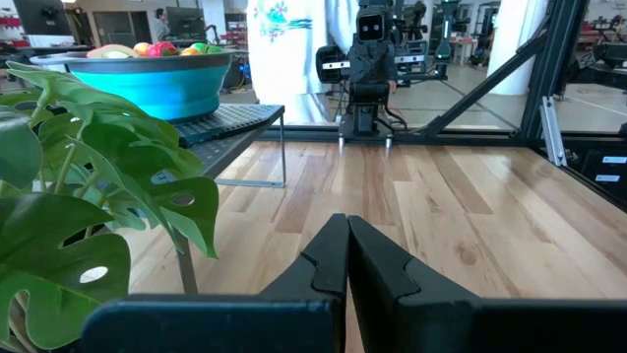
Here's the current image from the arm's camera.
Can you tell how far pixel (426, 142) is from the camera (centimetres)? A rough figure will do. 79 cm
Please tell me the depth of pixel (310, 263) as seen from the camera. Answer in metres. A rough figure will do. 0.07 m
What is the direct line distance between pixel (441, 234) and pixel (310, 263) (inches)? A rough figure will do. 17 in
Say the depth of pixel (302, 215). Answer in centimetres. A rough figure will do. 50 cm
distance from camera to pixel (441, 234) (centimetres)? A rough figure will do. 45 cm
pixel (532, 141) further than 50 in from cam no
